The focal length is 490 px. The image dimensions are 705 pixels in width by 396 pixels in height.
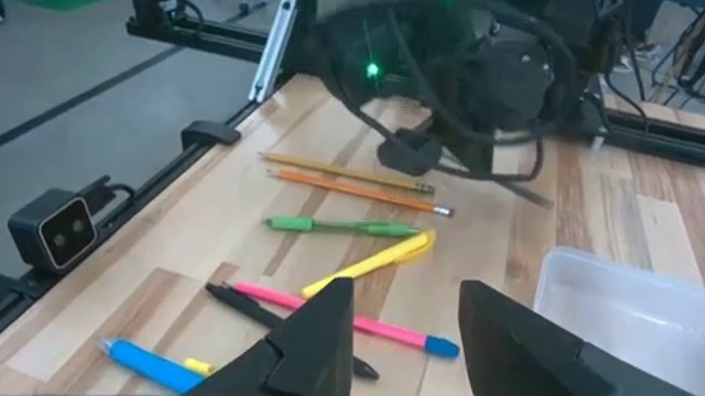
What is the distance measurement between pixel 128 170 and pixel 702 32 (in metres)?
2.139

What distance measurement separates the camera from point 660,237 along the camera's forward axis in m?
0.479

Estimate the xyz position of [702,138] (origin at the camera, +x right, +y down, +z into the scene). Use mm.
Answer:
(456, -77, 632)

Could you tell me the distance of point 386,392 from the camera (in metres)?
0.318

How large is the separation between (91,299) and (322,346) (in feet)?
1.126

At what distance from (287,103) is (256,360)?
1.919ft

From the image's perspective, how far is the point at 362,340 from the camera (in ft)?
1.148

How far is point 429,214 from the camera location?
47.4 cm

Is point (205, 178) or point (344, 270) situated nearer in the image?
point (344, 270)

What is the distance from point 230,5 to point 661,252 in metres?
3.350

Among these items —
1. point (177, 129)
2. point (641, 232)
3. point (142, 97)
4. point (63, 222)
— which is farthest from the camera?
point (142, 97)

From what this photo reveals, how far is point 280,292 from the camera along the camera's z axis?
1.241 ft

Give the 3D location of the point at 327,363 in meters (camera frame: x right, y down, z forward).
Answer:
(-0.004, 0.024, 0.070)

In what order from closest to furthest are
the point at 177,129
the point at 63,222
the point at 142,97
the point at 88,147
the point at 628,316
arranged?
the point at 63,222 < the point at 628,316 < the point at 88,147 < the point at 177,129 < the point at 142,97

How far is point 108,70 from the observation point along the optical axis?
8.538 ft

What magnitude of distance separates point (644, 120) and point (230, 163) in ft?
1.751

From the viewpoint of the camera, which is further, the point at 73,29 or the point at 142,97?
the point at 73,29

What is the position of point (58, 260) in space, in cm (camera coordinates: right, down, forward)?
(-21.3, 4.5, 35.9)

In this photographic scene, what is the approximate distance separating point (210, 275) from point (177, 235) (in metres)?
0.056

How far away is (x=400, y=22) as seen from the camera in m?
0.367

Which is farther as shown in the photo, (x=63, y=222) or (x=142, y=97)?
(x=142, y=97)

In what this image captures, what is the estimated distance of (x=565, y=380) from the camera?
0.062 m

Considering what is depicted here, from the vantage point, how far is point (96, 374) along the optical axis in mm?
310
